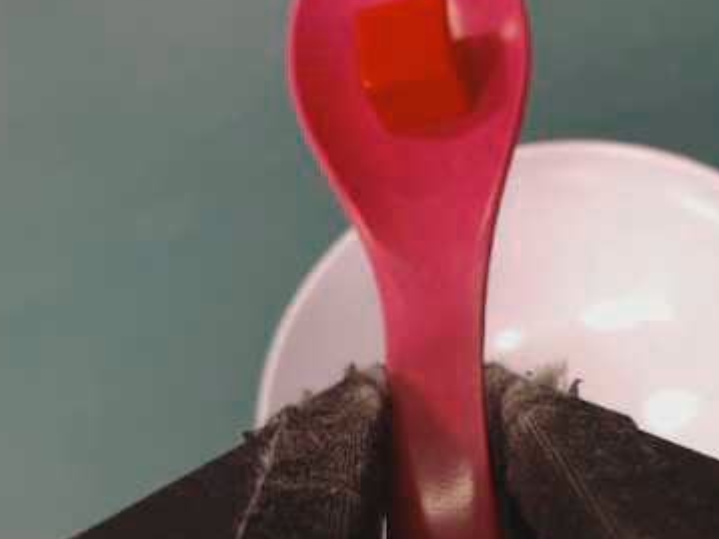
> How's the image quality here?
Soft and somewhat blurry, with bright glare spots.
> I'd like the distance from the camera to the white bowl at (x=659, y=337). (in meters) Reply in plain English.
The depth is 0.361 m.
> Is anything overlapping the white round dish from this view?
Yes, part of it is hidden from view.
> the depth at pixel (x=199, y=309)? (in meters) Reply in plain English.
About 0.440 m from the camera.
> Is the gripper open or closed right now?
It's closed on the handle of a pink spoon.
